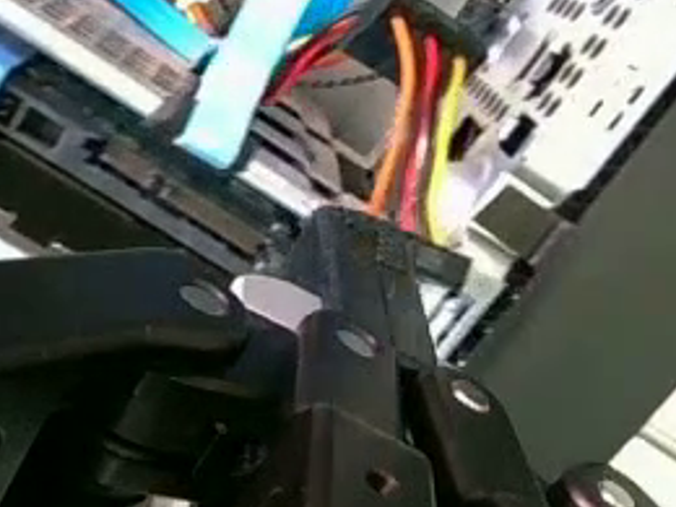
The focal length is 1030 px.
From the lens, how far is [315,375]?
0.111m

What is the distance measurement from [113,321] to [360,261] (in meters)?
0.055

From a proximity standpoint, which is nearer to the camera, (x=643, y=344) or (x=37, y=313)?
(x=37, y=313)

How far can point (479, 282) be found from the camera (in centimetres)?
18.4

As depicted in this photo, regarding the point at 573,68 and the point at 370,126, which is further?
the point at 370,126

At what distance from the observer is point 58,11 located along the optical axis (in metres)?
0.215

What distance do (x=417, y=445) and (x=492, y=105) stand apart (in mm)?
151

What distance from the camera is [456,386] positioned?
0.424ft

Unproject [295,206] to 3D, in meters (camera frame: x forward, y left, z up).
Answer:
(0.199, 0.008, 0.009)

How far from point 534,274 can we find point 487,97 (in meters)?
0.093

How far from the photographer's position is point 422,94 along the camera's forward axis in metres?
0.181

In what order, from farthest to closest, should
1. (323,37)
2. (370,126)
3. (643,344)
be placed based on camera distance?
(370,126) → (323,37) → (643,344)

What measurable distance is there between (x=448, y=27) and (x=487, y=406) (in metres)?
0.087

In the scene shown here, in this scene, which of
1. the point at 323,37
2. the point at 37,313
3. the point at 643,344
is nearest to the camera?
the point at 37,313

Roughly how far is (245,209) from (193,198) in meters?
0.011

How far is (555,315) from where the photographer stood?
0.181 metres

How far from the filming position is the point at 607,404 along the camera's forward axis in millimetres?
188

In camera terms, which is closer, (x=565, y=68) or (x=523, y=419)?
(x=523, y=419)

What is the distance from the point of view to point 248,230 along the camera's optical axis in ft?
0.649

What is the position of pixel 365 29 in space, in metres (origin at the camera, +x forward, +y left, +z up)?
(0.188, -0.005, 0.039)

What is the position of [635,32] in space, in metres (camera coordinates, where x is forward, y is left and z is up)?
(0.171, -0.047, 0.035)

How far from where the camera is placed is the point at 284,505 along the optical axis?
0.090m
